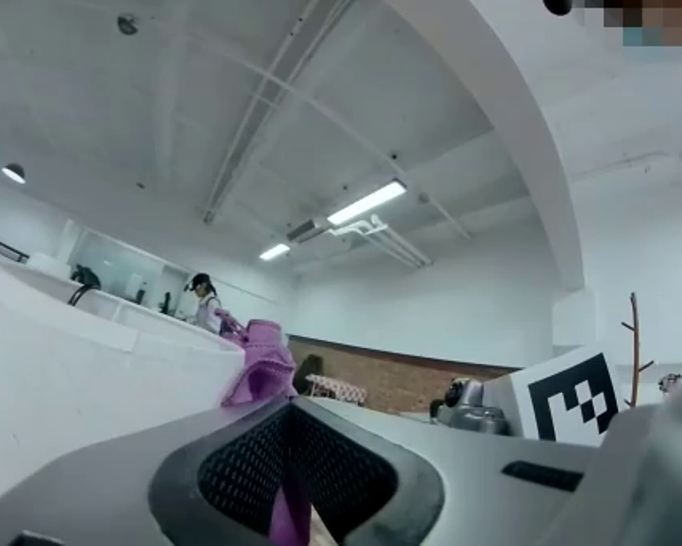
Q: How far does the camera sit from point <238, 144>? (in feet)
A: 10.1
Q: Point <238, 144> is how far from point <131, 232>? (in feet)
A: 12.3
Q: Say the depth of point <262, 211>. (in feet)
A: 14.9
Q: distance from camera to point <72, 262>? (in feet)
A: 12.0
Q: Depth of point <131, 232> from the viewer? (in feet)
A: 14.1
Q: please estimate depth for point <227, 225>
(in feet)
A: 18.5
Q: What's the straight distance from point <227, 225> over to point <82, 185>? (in feet)
A: 12.3
